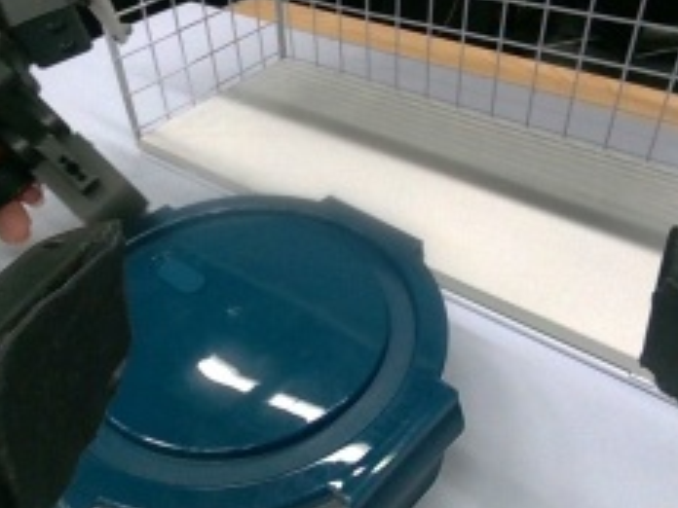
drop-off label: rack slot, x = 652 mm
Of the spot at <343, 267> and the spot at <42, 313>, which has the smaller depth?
The spot at <42, 313>
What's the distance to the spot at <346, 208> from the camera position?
0.268 m
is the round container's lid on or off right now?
On the container
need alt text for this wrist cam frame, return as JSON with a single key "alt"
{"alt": "Round dark blue lidded container between black gripper fingers, in front of a wire-sided rack with a pale base"}
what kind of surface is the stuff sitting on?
It's all on a plain white or pale tabletop.
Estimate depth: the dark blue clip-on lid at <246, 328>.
0.216 m
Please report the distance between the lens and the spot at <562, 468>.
0.250 m
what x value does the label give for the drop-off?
The label gives x = 652 mm for the drop-off.
